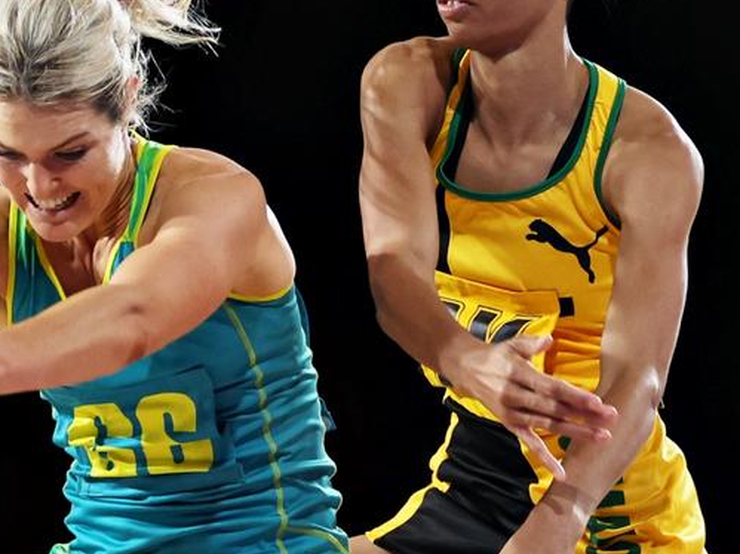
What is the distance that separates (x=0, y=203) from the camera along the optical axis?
4920 mm

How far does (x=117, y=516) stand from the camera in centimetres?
497

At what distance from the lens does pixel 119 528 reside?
4.94 metres

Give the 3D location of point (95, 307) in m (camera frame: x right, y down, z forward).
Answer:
(-0.28, 0.03, 4.28)

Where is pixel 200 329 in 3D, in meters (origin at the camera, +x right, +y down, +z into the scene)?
(-0.20, 0.06, 4.85)

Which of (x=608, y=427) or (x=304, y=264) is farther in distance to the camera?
(x=304, y=264)

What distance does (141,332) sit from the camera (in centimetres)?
435

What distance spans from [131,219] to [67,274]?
14 cm

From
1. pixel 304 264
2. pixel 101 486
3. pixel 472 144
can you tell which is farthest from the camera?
pixel 304 264

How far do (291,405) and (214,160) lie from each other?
12.8 inches

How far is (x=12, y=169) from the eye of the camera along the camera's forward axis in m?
4.65

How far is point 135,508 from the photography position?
4.93 meters

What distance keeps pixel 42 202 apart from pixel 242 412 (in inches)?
17.5

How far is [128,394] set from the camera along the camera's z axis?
4848 mm

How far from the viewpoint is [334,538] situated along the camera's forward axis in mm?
5086

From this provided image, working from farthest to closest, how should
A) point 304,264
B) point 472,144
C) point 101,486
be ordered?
point 304,264, point 472,144, point 101,486

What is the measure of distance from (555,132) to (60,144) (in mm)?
1412

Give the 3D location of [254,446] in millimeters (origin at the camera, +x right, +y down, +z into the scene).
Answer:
(-138, 203, 4964)

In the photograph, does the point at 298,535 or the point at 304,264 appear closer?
the point at 298,535

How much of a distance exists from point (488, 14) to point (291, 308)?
86cm

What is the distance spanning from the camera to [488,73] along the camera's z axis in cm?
593

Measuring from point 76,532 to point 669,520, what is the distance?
3.80 ft

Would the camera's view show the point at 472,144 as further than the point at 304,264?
No
